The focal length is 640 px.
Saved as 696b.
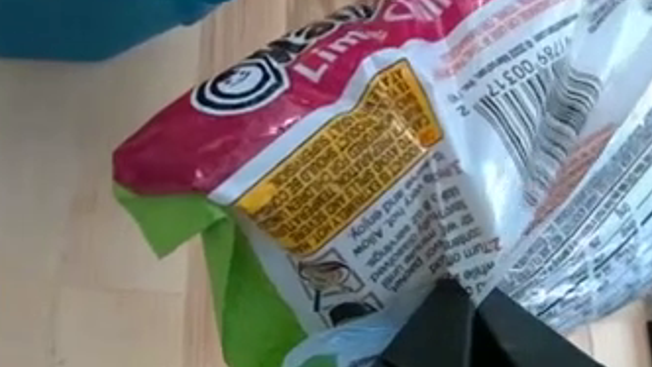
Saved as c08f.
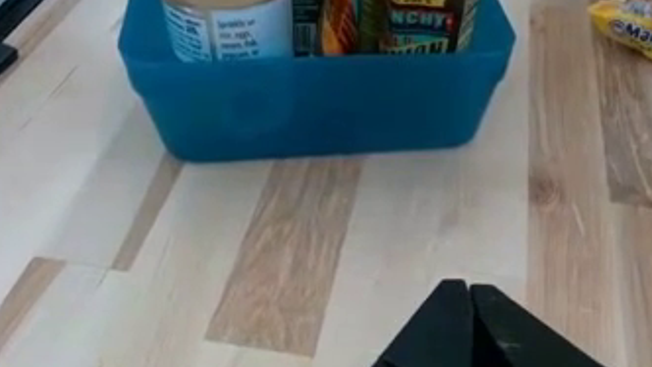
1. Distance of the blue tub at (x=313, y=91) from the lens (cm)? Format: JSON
{"result_cm": 31}
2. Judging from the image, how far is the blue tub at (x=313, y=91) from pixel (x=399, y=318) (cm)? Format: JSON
{"result_cm": 11}
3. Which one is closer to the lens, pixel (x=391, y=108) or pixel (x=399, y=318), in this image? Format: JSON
{"result": "pixel (x=399, y=318)"}
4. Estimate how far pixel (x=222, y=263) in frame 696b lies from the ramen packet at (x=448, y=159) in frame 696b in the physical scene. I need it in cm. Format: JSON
{"result_cm": 4}
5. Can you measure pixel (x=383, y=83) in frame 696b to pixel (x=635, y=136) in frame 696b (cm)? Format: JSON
{"result_cm": 5}
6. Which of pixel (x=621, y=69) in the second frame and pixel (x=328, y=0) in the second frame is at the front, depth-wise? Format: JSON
{"result": "pixel (x=328, y=0) in the second frame"}
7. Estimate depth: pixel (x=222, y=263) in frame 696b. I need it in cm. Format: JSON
{"result_cm": 11}
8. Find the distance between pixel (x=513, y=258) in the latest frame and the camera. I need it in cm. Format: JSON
{"result_cm": 29}
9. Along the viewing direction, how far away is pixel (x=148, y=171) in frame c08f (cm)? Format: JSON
{"result_cm": 34}
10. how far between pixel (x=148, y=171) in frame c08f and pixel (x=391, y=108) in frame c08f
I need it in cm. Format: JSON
{"result_cm": 13}
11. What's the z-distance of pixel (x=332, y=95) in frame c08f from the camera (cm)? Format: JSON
{"result_cm": 31}
